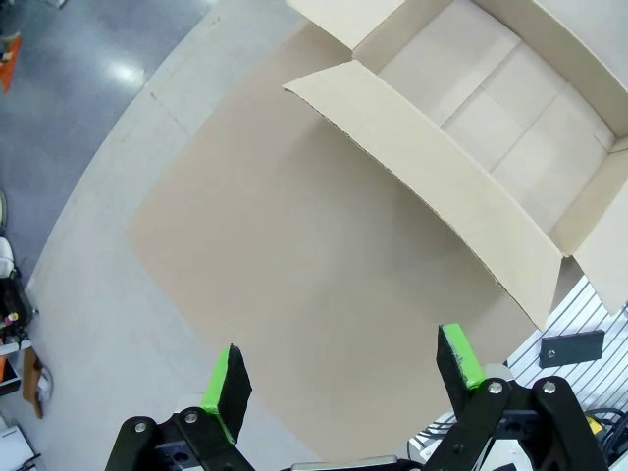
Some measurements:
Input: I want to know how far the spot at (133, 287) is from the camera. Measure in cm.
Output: 160.2 cm.
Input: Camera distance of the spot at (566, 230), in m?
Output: 0.385 m.
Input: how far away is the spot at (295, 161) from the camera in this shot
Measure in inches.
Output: 20.1 in.
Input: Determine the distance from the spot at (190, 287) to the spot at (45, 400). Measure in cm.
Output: 245.2 cm.
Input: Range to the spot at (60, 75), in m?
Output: 1.767 m.
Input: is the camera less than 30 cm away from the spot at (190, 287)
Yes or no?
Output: No.
